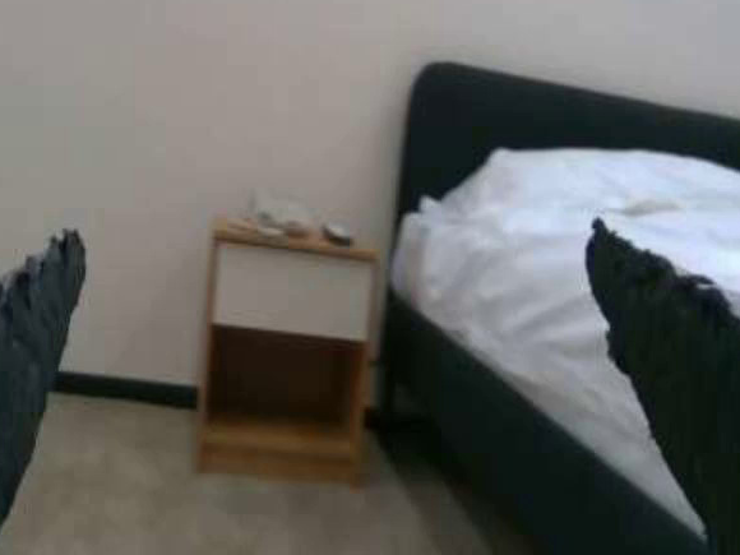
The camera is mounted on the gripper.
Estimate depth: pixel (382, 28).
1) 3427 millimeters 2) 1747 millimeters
2
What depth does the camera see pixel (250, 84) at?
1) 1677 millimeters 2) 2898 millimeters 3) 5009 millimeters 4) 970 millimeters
1
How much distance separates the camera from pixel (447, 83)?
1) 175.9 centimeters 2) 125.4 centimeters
1
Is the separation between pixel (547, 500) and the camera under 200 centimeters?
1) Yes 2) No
1
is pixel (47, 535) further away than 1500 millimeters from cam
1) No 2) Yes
1
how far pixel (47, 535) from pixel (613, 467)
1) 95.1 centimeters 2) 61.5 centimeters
1
